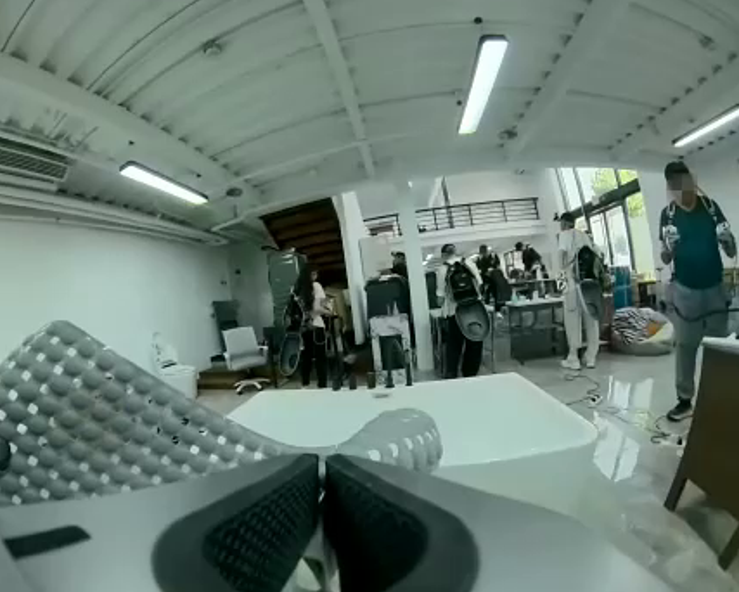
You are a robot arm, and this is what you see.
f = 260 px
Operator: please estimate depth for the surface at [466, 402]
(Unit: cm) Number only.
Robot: 107.0
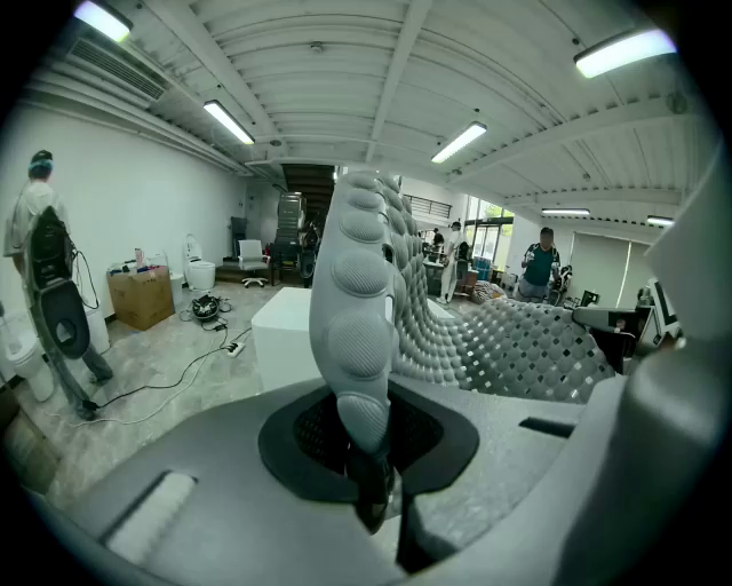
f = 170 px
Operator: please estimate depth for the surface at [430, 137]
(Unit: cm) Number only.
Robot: 212.2
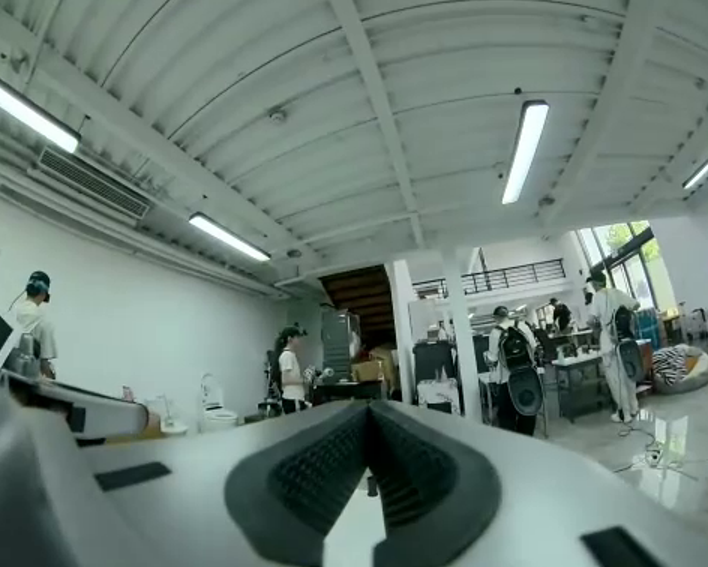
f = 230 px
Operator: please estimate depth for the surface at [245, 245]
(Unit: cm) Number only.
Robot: 255.6
